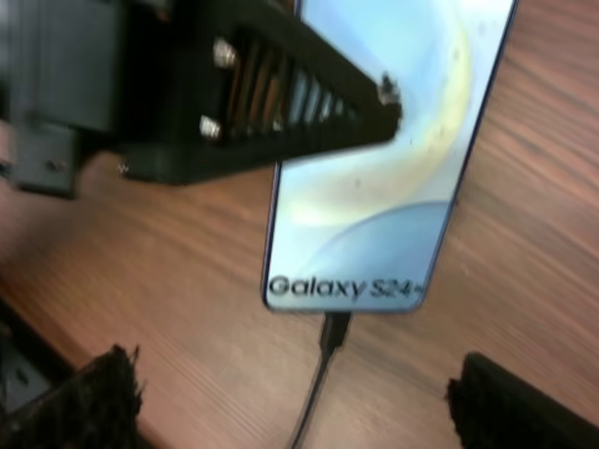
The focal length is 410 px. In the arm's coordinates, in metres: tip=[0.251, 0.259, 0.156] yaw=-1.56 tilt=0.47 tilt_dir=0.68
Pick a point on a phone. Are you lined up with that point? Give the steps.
Phone: pixel (362, 198)
Going straight down, the gripper lands at: (363, 291)
Gap right in the image ≈ 0.001 m
Gap up in the image ≈ 0.040 m
Image right, in the arm's axes = (cos(yaw), sin(yaw)) = (cos(-1.56), sin(-1.56)) = (0.011, -1.000)
Image up, in the arm's axes = (-sin(yaw), cos(yaw)) = (1.000, 0.011)
Move = gap right × image right + gap up × image up = 0.001 × (0.011, -1.000) + 0.040 × (1.000, 0.011) = (0.040, -0.001) m
New position = tip + move = (0.251, 0.259) + (0.040, -0.001) = (0.291, 0.258) m
Length of the move = √(0.040² + (-0.001)²) = 0.040 m
Lined up (within 0.02 m)? 0.040 ≥ 0.02, so no
